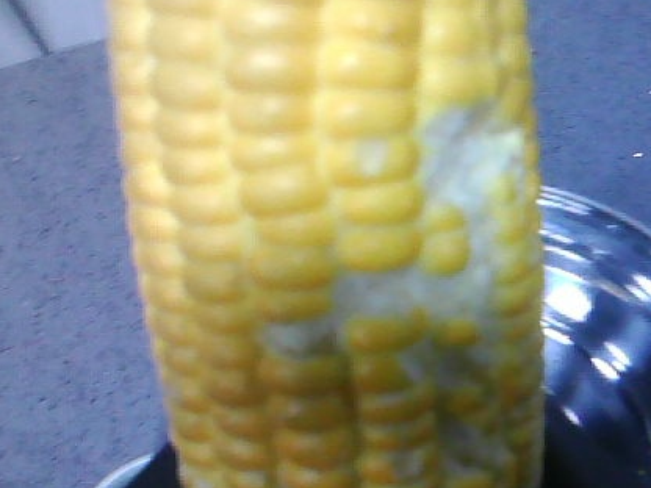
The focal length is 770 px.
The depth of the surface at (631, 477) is 8.8 cm.
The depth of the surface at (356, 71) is 7.3 cm.
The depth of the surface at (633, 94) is 48.7 cm.
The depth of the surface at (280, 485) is 8.3 cm.
